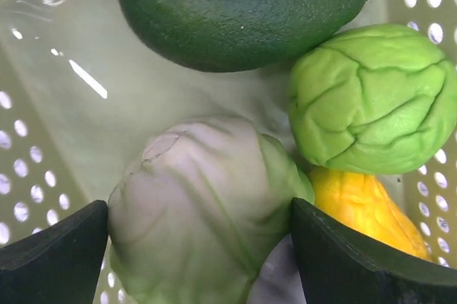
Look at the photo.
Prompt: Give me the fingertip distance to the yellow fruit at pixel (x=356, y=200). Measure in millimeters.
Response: 81 millimeters

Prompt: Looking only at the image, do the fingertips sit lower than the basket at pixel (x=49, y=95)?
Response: Yes

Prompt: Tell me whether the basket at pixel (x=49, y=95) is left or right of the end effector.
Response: Left

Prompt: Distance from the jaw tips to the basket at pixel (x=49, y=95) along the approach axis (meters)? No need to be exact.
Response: 0.06 meters

